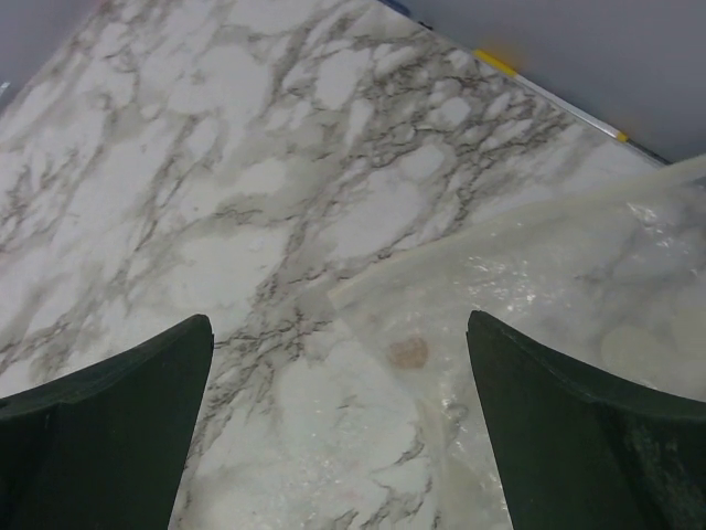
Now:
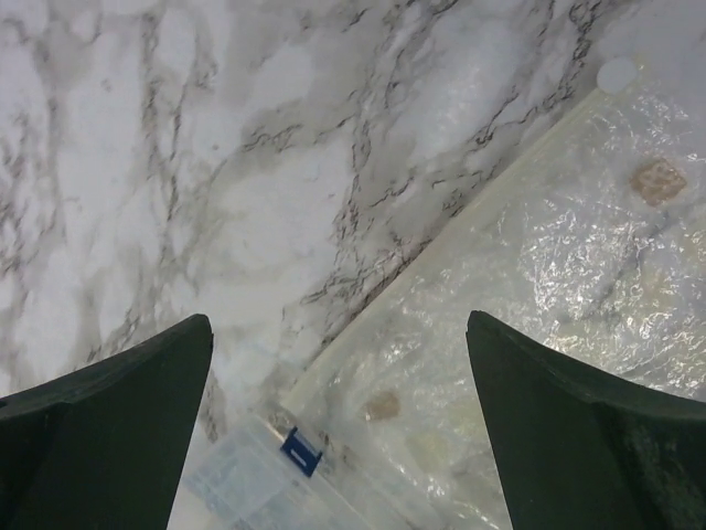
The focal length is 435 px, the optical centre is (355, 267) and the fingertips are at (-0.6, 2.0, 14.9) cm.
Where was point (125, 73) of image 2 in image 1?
[159, 145]
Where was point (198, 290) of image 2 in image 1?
[128, 313]
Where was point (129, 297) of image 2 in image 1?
[70, 304]
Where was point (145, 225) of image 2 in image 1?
[116, 249]
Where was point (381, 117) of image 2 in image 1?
[317, 221]
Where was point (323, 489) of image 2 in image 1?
out of view
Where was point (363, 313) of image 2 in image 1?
[251, 370]
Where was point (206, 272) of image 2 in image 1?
[143, 299]
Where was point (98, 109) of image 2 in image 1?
[129, 161]
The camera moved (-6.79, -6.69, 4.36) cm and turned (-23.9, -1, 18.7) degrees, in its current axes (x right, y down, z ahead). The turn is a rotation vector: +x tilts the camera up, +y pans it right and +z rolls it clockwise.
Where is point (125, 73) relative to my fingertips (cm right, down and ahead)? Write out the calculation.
Match in image 1: (159, 145)
Lens distortion: small
Without the rotation = (159, 145) rotated by (23.9, 1, -18.7) degrees = (63, 6)
Parallax in y = 6 - 73 = -67 px
Pixels from centre = 6 - 267 = -261 px
Depth = (focal length * move down - pixels from centre * move ahead) / parallax = (435 * (-6.69) - (-261) * 4.36) / (-67) = (-2910.15 - (-1137.96)) / (-67) = -1772.19 / (-67) = 26.5 cm
Right of the camera: about -14.3 cm
Down from the camera: about -11.9 cm
From the fingertips = (right, down, depth) - fingertips = (-14.3, -11.9, 26.5) - (-0.6, 2.0, 14.9) = (-13.7, -13.9, 11.6) cm
Between the fingers? no
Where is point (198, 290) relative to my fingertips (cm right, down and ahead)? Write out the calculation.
Match in image 1: (128, 313)
Lens distortion: small
Without the rotation = (128, 313) rotated by (23.9, 1, -18.7) degrees = (133, 202)
Parallax in y = 202 - 290 = -88 px
Pixels from centre = 202 - 267 = -65 px
Depth = (focal length * move down - pixels from centre * move ahead) / parallax = (435 * (-6.69) - (-65) * 4.36) / (-88) = (-2910.15 - (-283.4)) / (-88) = -2626.75 / (-88) = 29.8 cm
Right of the camera = (x - centre x) * depth / focal length = (198 - 355) * 29.8 / 435 = -10.8 cm
Down from the camera = (y - centre y) * depth / focal length = (290 - 267) * 29.8 / 435 = 1.6 cm
From the fingertips = (right, down, depth) - fingertips = (-10.8, 1.6, 29.8) - (-0.6, 2.0, 14.9) = (-10.2, -0.4, 14.9) cm
Between the fingers? no
